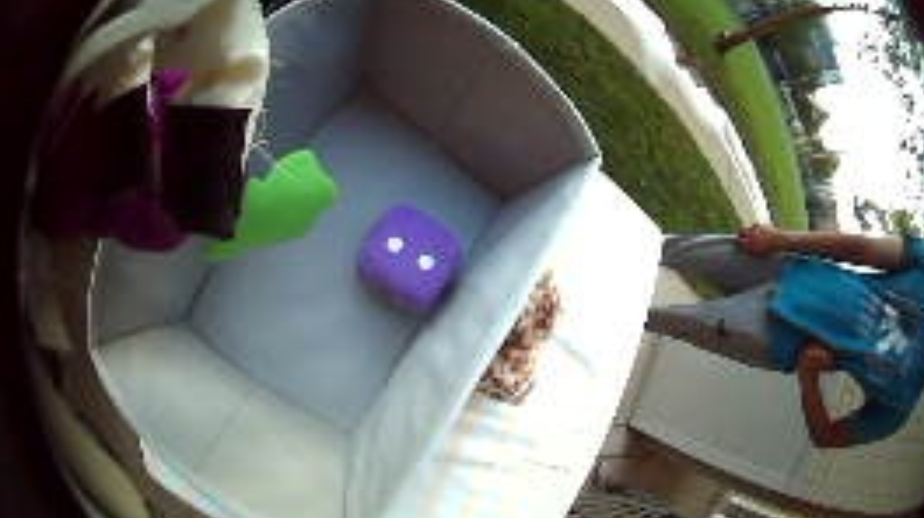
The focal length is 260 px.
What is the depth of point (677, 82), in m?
2.08
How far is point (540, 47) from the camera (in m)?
1.27
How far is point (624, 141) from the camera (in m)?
1.56
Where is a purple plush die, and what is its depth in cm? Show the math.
Pixel: (407, 253)
Endpoints: (368, 233), (449, 281)
Apparent span = √((449 − 368)² + (281 − 233)²) = 94 px
Actual span ≈ 7.5 cm
Depth = focal length × actual span / apparent span = 260 × 7.5 / 94 = 20.7 cm
